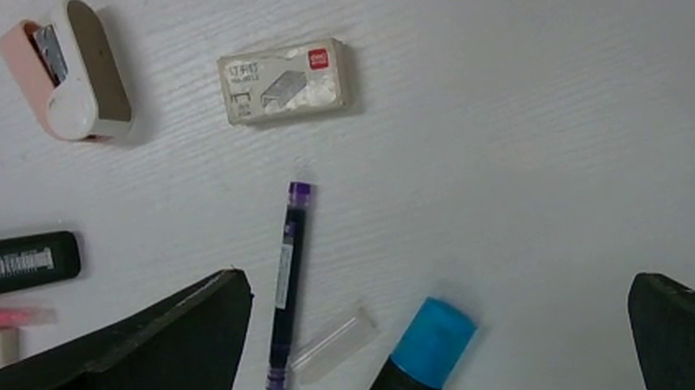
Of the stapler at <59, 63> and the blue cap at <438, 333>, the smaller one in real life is the blue cap.
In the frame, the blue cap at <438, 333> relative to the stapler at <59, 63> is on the right.
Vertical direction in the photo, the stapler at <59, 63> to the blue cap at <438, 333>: down.
